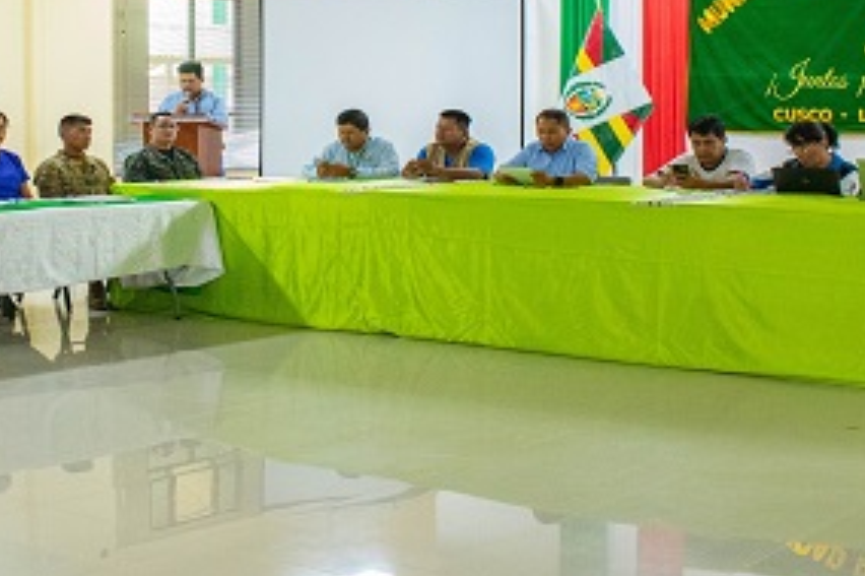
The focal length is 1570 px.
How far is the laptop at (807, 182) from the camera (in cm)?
601.2
